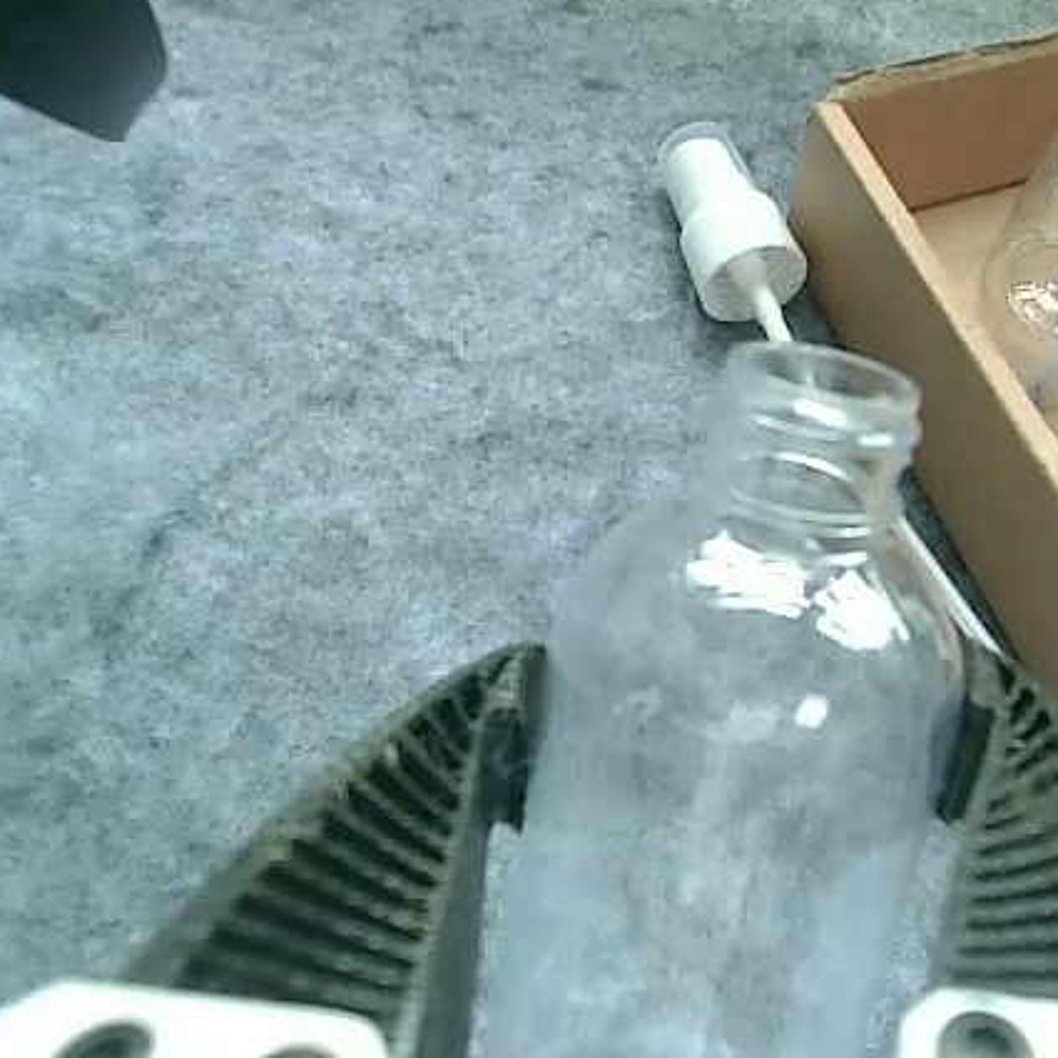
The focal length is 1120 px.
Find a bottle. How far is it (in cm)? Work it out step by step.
Pixel: (750, 690)
Opposite edges: (545, 681), (930, 752)
Apparent span = sqrt((930 - 545)^2 + (752 - 681)^2) = 391 px
Actual span: about 4.0 cm
Depth = focal length * actual span / apparent span = 1120 * 4.0 / 391 = 11.5 cm
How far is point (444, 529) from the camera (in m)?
0.205
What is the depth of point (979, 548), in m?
0.203
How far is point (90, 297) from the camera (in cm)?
22.1
